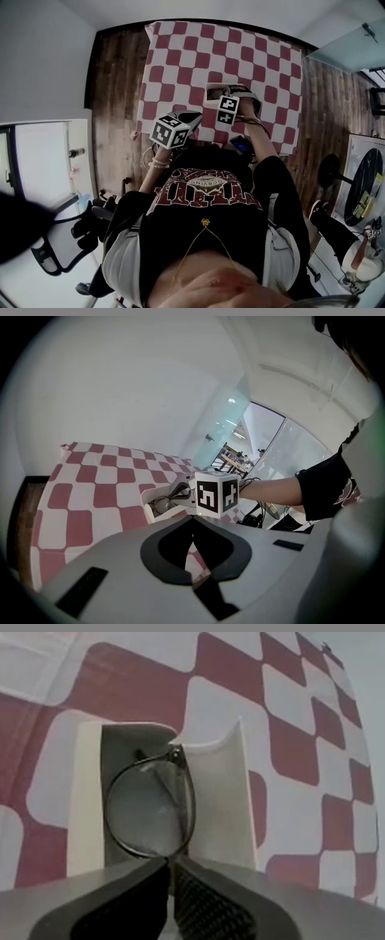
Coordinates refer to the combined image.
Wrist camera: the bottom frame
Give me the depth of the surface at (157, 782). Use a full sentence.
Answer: The surface at (157, 782) appears at a camera distance of 14.1 cm.
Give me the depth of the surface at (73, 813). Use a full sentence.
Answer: The surface at (73, 813) appears at a camera distance of 11.1 cm.
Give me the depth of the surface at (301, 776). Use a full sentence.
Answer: The surface at (301, 776) appears at a camera distance of 22.5 cm.
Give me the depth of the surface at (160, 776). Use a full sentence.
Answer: The surface at (160, 776) appears at a camera distance of 14.0 cm.
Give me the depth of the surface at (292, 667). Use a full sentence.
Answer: The surface at (292, 667) appears at a camera distance of 26.4 cm.
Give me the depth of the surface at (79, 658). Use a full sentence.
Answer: The surface at (79, 658) appears at a camera distance of 12.8 cm.
